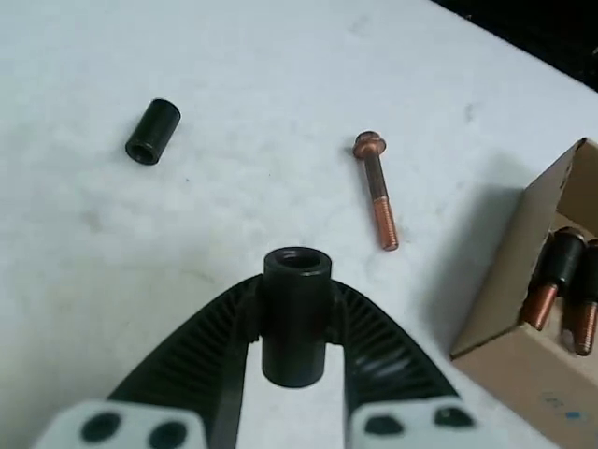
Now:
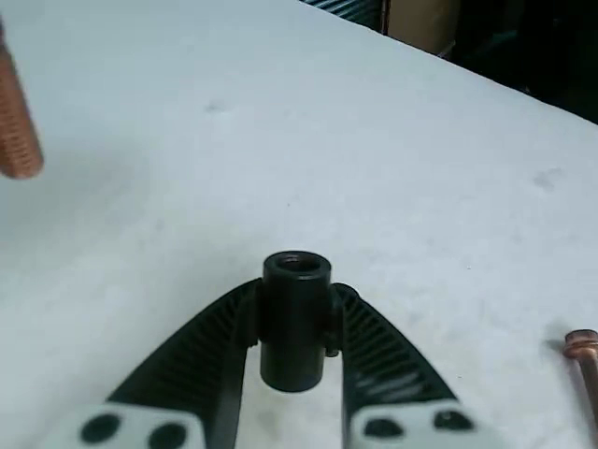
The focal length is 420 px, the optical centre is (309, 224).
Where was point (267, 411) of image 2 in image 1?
[88, 209]
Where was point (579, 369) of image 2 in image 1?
[364, 165]
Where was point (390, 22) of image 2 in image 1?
out of view
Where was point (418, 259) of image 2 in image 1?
[238, 91]
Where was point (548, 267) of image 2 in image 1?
[348, 98]
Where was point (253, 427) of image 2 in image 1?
[73, 223]
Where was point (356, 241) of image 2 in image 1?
[178, 75]
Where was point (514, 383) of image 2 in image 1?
[314, 179]
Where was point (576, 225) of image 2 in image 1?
[373, 69]
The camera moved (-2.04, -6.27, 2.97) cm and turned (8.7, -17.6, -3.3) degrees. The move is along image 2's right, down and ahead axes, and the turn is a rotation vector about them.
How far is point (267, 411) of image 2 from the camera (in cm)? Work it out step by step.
Match in image 1: (88, 209)
Lens distortion: small
Corrected for the turn = (88, 209) rotated by (-8.7, 17.6, 3.3) degrees = (233, 264)
Disparity in y = 264 - 411 = -147 px
Pixels from centre = 264 - 224 = 40 px
Depth = (focal length * move down - pixels from centre * move ahead) / disparity = (420 * (-6.27) - 40 * 2.97) / (-147) = (-2633.4 - 118.8) / (-147) = -2752.2 / (-147) = 18.7 cm
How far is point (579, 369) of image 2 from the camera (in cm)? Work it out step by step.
Match in image 1: (364, 165)
Lens distortion: small
Corrected for the turn = (364, 165) rotated by (-8.7, 17.6, 3.3) degrees = (506, 235)
Disparity in y = 235 - 369 = -134 px
Pixels from centre = 235 - 224 = 11 px
Depth = (focal length * move down - pixels from centre * move ahead) / disparity = (420 * (-6.27) - 11 * 2.97) / (-134) = (-2633.4 - 32.67) / (-134) = -2666.07 / (-134) = 19.9 cm
